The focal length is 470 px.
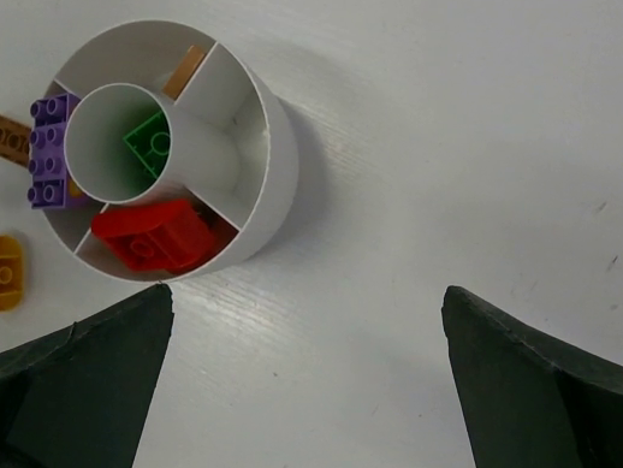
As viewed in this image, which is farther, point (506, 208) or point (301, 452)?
point (301, 452)

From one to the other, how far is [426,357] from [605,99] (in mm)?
207

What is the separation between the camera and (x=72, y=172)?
0.247 meters

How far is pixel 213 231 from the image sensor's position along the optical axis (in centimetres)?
27.5

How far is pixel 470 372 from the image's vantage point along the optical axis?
0.397 feet

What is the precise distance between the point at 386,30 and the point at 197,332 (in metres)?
0.260

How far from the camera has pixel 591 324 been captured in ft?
0.990

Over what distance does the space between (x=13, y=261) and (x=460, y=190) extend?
353mm

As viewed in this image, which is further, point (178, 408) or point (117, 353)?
point (178, 408)

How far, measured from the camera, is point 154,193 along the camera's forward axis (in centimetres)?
24.1

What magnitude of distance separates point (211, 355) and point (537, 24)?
0.327 m

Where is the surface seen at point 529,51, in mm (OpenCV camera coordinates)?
(146, -122, 310)

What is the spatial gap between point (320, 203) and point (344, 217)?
2.0 cm

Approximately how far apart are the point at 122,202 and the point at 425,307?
20.4 cm

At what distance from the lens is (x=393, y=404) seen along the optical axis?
0.328 m

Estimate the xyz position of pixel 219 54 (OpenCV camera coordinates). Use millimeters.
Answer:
(-50, -98, 260)

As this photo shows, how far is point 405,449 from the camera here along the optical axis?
12.86 inches

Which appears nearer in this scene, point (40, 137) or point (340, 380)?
point (40, 137)

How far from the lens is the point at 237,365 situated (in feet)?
1.158

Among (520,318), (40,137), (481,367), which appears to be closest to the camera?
(481,367)

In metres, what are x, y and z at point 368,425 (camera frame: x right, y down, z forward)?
(0.041, 0.136, 0.332)

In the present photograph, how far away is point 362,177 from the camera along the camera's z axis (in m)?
0.333

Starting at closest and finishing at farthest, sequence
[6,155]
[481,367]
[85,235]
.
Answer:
[481,367] < [85,235] < [6,155]
